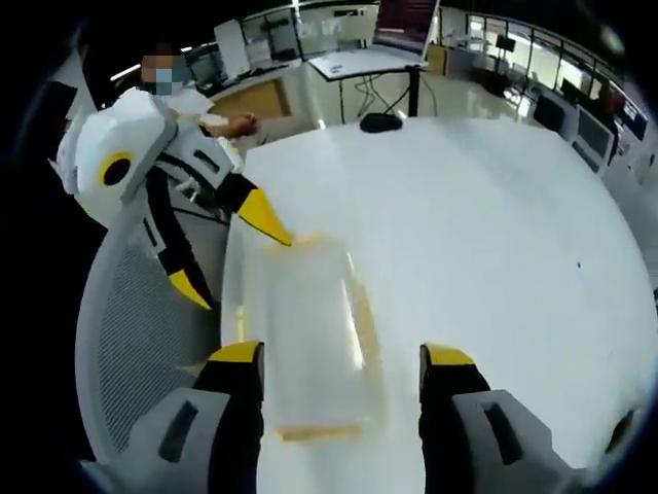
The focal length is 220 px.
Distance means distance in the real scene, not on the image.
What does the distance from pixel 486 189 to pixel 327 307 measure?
13.09 inches

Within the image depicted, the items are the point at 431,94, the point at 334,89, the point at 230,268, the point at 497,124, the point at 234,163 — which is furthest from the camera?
the point at 431,94

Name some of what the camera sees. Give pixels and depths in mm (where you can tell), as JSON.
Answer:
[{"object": "chair", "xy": [129, 340]}, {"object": "person", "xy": [191, 102]}, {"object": "container", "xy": [308, 334], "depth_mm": 231}]

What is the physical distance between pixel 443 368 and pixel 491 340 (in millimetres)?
187

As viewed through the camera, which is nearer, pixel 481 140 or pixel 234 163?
pixel 234 163

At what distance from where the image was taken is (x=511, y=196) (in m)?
0.30

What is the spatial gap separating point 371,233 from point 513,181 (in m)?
0.33

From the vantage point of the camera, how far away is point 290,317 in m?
0.24

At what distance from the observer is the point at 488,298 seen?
21.8 cm

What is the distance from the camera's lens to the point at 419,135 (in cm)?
41.7

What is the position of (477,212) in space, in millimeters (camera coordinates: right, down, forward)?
(219, -59, 287)

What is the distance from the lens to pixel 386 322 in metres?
0.23

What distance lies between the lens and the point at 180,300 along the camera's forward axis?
227mm

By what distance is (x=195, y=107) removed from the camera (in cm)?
68.6

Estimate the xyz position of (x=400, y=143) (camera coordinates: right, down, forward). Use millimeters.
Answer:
(131, -223, 403)

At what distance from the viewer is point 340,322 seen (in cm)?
23.4

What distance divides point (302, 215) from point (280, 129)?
0.79 m

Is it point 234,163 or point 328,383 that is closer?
point 234,163
